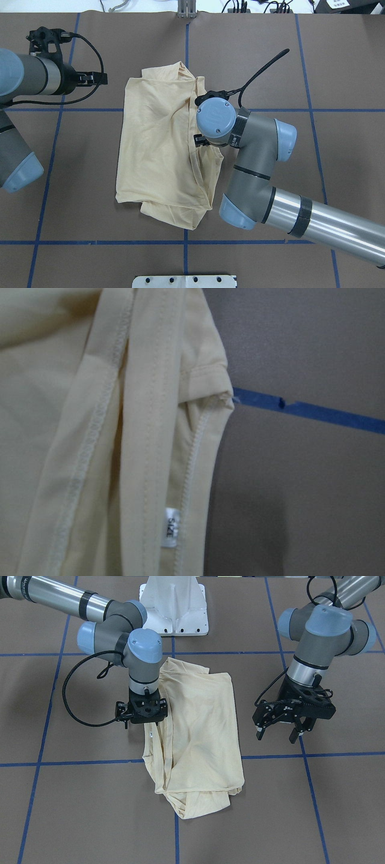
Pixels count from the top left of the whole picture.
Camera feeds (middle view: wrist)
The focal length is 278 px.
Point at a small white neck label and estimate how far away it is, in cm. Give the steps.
Position in the image: (170, 527)
Edges: (169, 547), (173, 508)
Apparent span = sqrt((173 - 169)^2 + (547 - 508)^2) = 39 px
Real span: about 2.0 cm
Depth = focal length * real span / apparent span = 278 * 2.0 / 39 = 14.3 cm
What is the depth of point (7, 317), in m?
0.14
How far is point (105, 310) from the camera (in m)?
0.15
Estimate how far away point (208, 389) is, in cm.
15.8
